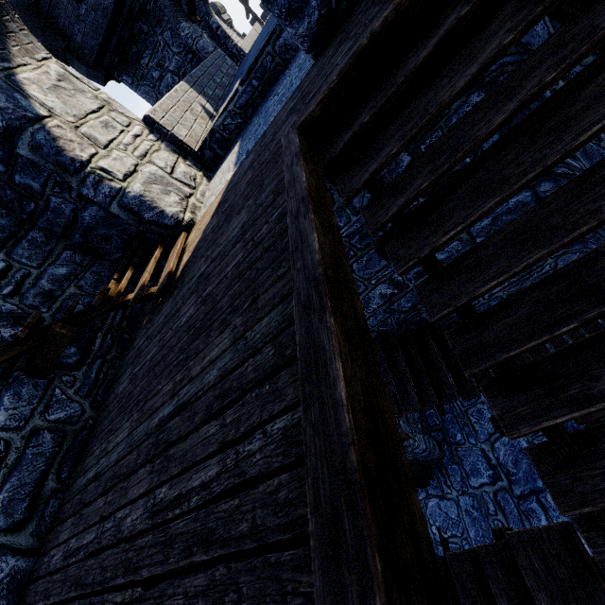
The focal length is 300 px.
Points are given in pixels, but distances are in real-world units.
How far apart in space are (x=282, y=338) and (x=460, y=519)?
33.6ft

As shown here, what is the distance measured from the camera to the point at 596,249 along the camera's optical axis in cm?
162

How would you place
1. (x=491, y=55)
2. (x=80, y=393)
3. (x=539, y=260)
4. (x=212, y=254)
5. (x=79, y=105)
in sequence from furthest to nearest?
(x=79, y=105), (x=80, y=393), (x=212, y=254), (x=491, y=55), (x=539, y=260)

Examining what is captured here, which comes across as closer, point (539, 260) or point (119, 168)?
point (539, 260)

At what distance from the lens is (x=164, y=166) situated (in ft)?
17.2

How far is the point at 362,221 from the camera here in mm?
5145

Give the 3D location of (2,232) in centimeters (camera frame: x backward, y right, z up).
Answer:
(-436, -433, 101)

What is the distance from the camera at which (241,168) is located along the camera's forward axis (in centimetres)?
404

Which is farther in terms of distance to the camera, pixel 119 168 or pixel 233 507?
pixel 119 168

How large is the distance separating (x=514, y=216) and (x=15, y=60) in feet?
26.2

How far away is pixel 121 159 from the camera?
180 inches

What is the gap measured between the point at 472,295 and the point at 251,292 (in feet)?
4.38

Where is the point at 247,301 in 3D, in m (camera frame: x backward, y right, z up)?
(-1.82, -0.33, 0.01)

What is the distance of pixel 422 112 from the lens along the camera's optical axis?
2.07 metres

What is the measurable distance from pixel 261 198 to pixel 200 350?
4.58 ft

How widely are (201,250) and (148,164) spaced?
8.32ft

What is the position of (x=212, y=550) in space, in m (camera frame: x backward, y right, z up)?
(-1.05, -0.31, -0.86)

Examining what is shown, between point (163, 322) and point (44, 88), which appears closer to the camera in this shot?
point (163, 322)

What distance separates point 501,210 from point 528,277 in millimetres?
2088

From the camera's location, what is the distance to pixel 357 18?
284 cm

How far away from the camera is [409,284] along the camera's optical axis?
625cm

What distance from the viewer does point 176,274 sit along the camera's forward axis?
4129 mm

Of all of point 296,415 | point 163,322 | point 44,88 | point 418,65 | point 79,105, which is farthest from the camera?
point 79,105
